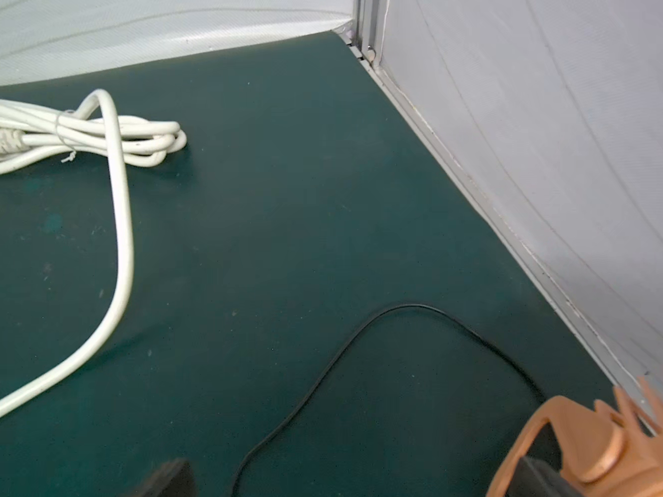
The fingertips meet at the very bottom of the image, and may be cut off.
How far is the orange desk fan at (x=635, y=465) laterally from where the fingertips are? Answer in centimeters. My estimate is 9.2 cm right.
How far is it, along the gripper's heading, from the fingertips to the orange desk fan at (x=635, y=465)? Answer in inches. Approximately 0.4 in.
